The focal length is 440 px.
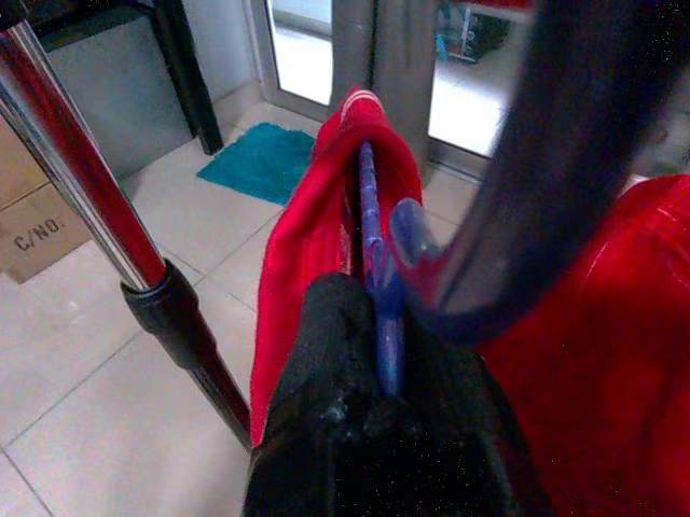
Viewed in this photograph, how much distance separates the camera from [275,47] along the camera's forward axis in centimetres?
140.0

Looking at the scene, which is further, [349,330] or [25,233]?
[25,233]

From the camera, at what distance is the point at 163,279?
0.743 feet

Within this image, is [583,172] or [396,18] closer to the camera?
[583,172]

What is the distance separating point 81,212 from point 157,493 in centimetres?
80.5

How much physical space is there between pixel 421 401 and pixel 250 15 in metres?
1.49

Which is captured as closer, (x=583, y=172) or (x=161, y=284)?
(x=583, y=172)

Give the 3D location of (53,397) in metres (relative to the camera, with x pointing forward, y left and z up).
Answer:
(0.919, 0.626, -0.307)

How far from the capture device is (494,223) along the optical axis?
76mm

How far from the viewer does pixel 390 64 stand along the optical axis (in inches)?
37.55

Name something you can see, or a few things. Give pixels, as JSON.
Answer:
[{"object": "purple hanger", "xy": [380, 291]}]

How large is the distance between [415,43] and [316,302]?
964 millimetres

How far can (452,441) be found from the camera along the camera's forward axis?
0.192 feet

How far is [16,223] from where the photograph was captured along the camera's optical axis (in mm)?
1020

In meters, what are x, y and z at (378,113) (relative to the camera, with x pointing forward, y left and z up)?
(0.154, -0.011, 0.050)

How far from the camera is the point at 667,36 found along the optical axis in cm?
5.8

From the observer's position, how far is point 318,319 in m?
0.07
